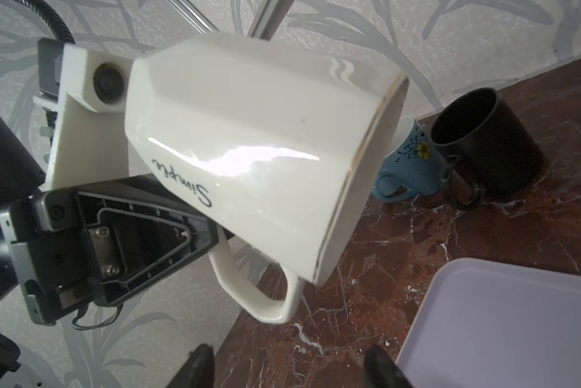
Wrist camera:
Prompt: If you moved straight from the lens to each object at the same pace, which trip, to the handle seen at [268, 310] or the white mug seen at [260, 125], would be slower?
Response: the handle

Prompt: Keeping the handle seen at [268, 310] visible while masking the black mug seen at [480, 137], from which side of the image should a card slide in: right or left?
Response: right

Prompt: In 'from the camera, the white mug seen at [260, 125] is on the ___ of the black mug seen at [480, 137]', which option is incorrect, left or right?
Response: right

Prompt: If the white mug seen at [260, 125] were perfectly sharp in this shot, would any blur on the handle seen at [268, 310] come from it being in front of the focus or behind the focus?
Response: behind the focus

